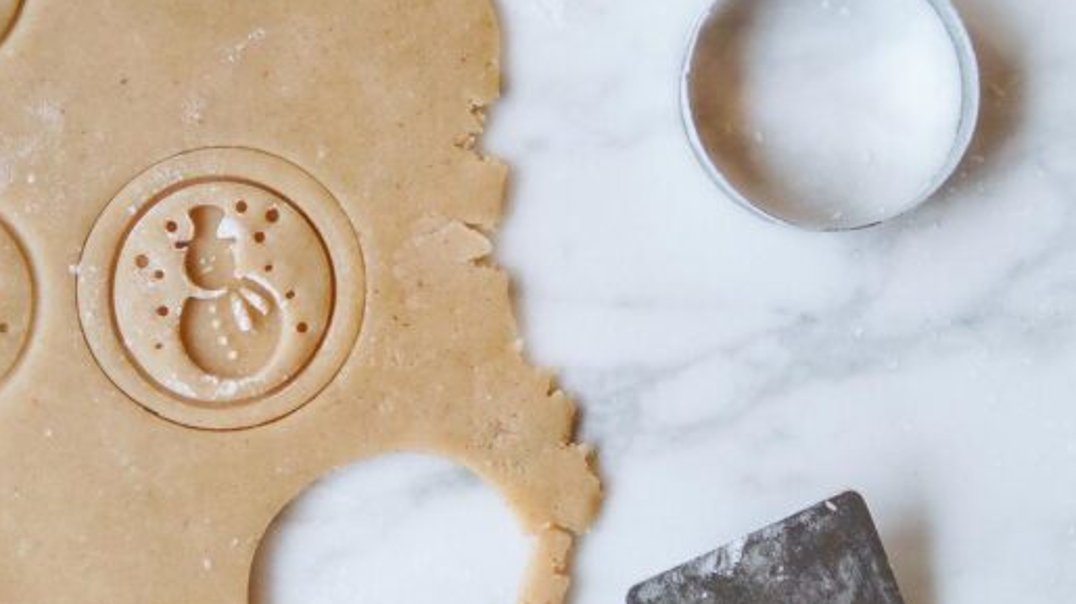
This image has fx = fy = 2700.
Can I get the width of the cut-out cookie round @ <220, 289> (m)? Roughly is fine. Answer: about 0.07 m
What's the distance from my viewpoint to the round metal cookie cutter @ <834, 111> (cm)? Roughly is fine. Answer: about 69 cm
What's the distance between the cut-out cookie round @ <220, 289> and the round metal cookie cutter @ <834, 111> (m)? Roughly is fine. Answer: about 0.16 m
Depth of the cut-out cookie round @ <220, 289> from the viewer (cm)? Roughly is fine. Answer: about 69 cm
